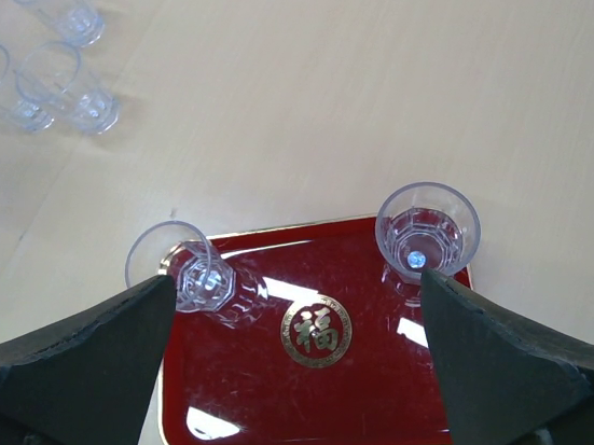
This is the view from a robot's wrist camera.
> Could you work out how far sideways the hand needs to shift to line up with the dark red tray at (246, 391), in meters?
Left by 0.044 m
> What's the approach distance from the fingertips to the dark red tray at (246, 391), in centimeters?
3.1 cm
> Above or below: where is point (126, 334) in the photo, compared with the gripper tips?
Below
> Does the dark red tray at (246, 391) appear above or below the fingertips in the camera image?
Below
